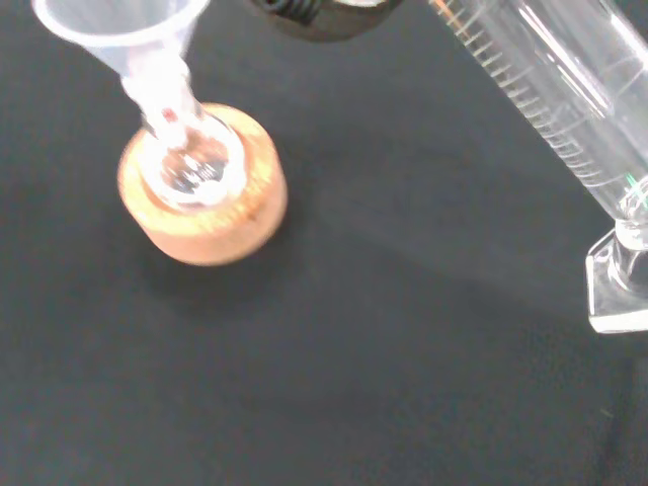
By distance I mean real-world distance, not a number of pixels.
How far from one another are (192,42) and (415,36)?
14.0 centimetres

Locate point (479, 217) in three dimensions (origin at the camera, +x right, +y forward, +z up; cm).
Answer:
(7.8, 31.7, 1.4)

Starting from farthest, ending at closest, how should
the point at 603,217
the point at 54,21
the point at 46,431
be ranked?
the point at 603,217 → the point at 46,431 → the point at 54,21

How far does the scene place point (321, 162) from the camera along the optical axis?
0.342 metres

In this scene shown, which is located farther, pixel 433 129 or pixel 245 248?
pixel 433 129

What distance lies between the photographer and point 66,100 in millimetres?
380

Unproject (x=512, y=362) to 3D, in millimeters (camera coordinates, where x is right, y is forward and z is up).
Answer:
(83, 279, -54)

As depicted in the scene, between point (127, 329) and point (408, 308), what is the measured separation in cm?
13.8

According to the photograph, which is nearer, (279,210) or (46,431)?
(46,431)

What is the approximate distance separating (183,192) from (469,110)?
0.545 feet

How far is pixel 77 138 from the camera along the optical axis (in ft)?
1.200

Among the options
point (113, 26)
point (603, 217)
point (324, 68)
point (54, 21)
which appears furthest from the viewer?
point (324, 68)

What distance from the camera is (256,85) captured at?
0.374 m

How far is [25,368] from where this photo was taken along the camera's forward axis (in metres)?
0.301

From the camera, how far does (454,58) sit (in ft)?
1.213

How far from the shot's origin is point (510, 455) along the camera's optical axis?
0.855ft

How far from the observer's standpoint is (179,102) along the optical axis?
0.267 meters

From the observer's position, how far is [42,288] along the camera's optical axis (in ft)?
1.053

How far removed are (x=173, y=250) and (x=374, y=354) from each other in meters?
0.112

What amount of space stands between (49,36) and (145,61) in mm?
217

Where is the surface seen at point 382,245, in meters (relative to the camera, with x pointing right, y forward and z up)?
(0.028, 0.314, -0.001)

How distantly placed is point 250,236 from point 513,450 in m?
0.155

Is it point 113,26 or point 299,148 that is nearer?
point 113,26
